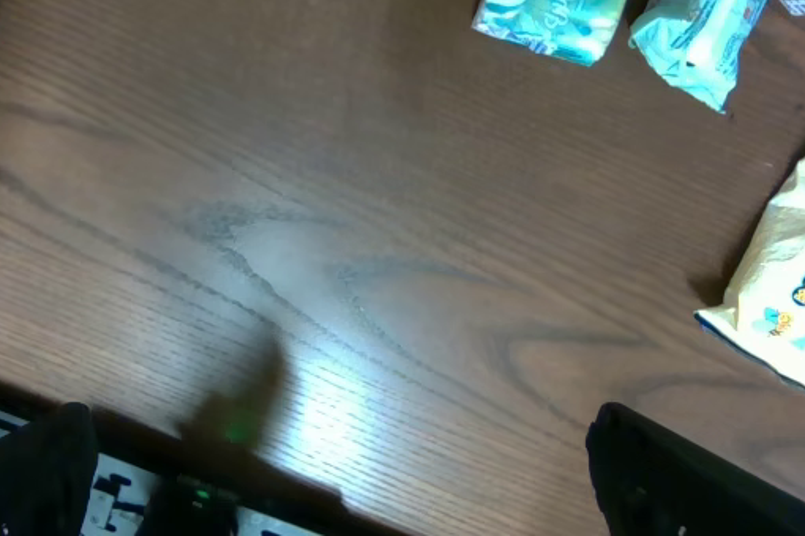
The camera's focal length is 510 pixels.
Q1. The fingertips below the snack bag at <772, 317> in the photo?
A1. Yes.

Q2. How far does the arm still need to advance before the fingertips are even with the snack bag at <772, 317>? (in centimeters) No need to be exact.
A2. Estimated 19 centimeters.

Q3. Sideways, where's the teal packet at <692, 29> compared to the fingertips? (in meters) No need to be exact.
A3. From here, 0.18 meters right.

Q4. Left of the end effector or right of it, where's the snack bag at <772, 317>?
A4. Right.

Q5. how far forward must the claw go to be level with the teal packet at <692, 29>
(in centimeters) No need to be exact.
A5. Looks like 21 centimeters.

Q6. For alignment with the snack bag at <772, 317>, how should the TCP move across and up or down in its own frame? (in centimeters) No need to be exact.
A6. Move the gripper 27 centimeters right and 10 centimeters down.

